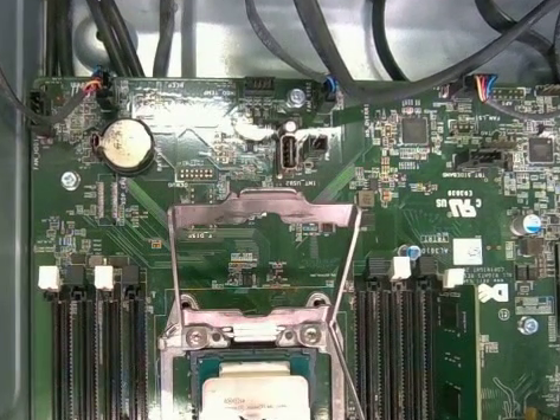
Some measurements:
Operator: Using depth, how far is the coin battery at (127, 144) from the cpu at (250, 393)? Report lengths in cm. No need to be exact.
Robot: 11
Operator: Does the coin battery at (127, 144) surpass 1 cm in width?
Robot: Yep.
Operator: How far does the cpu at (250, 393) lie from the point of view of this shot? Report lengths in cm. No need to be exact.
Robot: 19
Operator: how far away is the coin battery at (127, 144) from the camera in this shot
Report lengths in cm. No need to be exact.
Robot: 19
